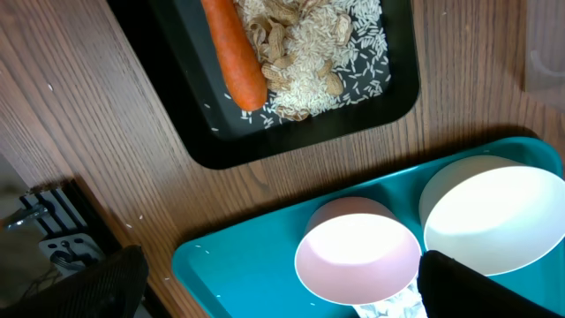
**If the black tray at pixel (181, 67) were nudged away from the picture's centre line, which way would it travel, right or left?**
Left

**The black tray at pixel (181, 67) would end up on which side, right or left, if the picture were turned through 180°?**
Right

